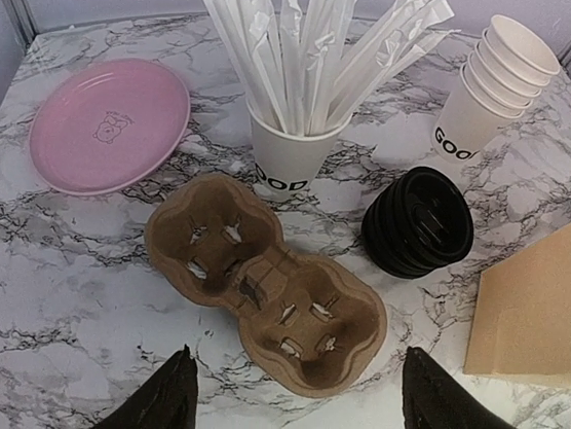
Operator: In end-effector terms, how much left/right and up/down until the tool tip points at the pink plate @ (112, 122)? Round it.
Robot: Left by 0.22m, then up by 0.01m
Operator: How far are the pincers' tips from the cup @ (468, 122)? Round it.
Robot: 0.34m
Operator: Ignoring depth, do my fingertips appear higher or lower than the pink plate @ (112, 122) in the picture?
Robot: Lower
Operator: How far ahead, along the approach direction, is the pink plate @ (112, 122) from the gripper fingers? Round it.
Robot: 0.30m
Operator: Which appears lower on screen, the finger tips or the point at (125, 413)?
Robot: The point at (125, 413)
